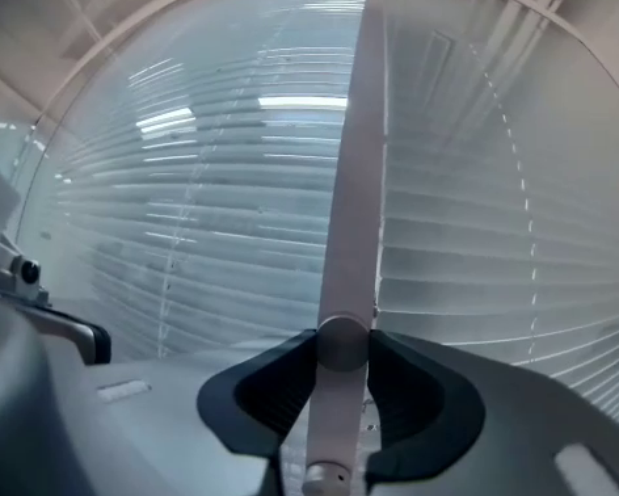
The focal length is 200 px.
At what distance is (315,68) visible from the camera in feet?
0.612

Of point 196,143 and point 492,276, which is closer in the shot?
point 492,276

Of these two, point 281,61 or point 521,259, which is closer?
point 521,259

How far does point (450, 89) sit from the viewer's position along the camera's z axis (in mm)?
155

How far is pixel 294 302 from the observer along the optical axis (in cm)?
14.6

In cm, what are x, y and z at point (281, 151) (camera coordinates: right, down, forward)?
(-2.8, -8.8, 17.2)

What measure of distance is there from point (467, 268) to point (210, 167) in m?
0.251

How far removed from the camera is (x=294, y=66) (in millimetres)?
192

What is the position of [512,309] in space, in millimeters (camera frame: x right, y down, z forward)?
(165, 56, 112)

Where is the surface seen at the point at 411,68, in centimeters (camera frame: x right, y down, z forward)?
(11.8, -22.4, 17.0)

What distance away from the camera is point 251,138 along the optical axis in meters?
0.181

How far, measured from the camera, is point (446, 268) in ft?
0.425

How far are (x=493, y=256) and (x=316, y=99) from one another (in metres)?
0.230

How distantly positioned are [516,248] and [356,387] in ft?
0.569

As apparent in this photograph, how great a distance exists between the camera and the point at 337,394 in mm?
103

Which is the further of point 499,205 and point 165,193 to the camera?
point 165,193

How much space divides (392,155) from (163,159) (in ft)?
0.825

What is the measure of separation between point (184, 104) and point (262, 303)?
28.1 centimetres

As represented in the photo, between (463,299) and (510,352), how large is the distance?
0.228 feet

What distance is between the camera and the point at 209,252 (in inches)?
6.55

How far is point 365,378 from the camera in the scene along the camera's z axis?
0.330ft
